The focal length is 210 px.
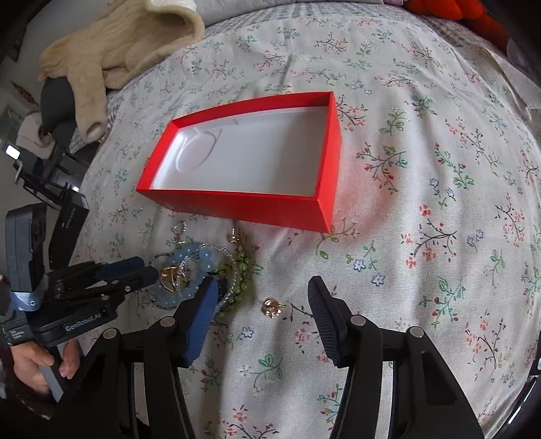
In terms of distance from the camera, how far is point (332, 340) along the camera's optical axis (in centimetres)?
7.0

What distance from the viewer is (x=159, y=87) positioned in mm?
393

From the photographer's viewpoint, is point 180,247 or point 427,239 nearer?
point 427,239

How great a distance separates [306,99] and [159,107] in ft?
1.23

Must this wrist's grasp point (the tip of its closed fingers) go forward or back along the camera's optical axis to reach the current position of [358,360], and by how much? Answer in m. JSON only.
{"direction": "back", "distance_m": 0.076}

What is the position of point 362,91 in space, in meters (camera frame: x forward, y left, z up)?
(0.180, -0.112, 0.157)

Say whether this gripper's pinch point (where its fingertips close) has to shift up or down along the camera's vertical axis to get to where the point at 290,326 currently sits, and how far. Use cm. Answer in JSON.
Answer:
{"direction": "down", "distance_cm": 3.6}

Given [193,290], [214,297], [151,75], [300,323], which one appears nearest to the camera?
[214,297]

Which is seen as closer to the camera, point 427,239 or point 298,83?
point 427,239

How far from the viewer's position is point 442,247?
0.381 feet

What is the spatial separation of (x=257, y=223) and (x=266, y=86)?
0.643ft

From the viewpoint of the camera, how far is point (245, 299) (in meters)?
0.15

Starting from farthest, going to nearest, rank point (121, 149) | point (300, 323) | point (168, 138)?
point (121, 149) > point (168, 138) > point (300, 323)

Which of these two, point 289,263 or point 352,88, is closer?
point 289,263

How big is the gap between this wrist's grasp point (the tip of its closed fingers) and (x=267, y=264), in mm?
29

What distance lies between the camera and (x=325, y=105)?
13.4 cm

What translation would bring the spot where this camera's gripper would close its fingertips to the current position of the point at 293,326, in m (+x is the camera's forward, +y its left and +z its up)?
(0.009, -0.020, -0.035)

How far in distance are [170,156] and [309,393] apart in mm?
259

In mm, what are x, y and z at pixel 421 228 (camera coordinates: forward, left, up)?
(128, -123, 0)

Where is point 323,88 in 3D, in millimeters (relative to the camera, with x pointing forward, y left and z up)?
(198, -70, 165)

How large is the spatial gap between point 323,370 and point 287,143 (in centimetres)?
16.8

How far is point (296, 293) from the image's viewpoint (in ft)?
0.48

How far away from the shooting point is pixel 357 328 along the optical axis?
69 millimetres

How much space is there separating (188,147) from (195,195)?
0.09 m

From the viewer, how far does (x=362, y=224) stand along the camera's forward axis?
0.14 m

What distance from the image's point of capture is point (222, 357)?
0.505 feet

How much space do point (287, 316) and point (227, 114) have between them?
18.5 cm
